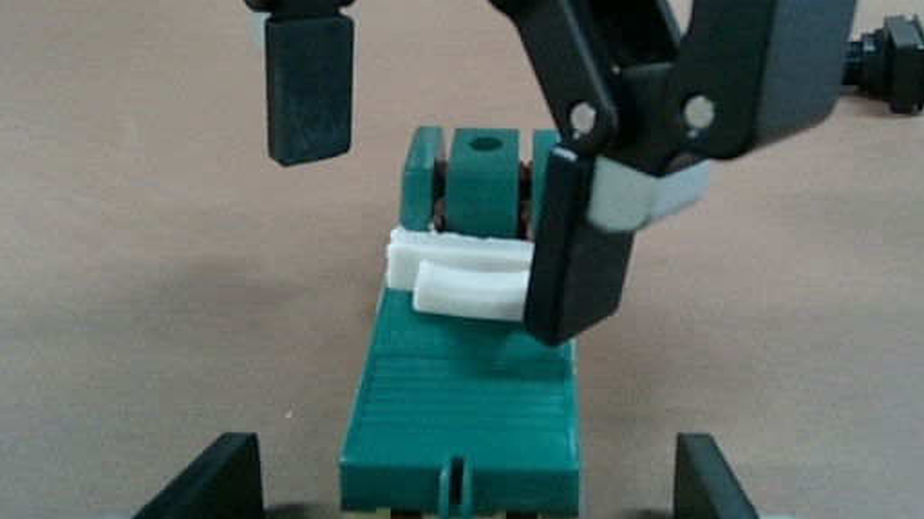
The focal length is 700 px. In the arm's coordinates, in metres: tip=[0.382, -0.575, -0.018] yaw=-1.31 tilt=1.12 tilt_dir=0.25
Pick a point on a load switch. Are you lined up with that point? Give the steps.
Load switch: at (465, 420)
Spot straight below the gripper: (467, 473)
Gap right in the image ≈ 0.001 m
Gap up in the image ≈ -0.019 m (measured in the arm's xy plane; from this camera angle, the point appears above the landing spot)
Image right, in the arm's axes = (cos(yaw), sin(yaw)) = (cos(-1.31), sin(-1.31)) = (0.258, -0.966)
Image up, in the arm's axes = (-sin(yaw), cos(yaw)) = (0.966, 0.258)
Move = gap right * image right + gap up * image up = 0.001 * (0.258, -0.966) + (-0.019) * (0.966, 0.258) = (-0.018, -0.006) m
New position = tip + move = (0.382, -0.575) + (-0.018, -0.006) = (0.364, -0.581) m
Distance to move = sqrt((-0.018)^2 + (-0.006)^2) = 0.019 m
Lined up (within 0.02 m)? 0.019 < 0.02, so yes
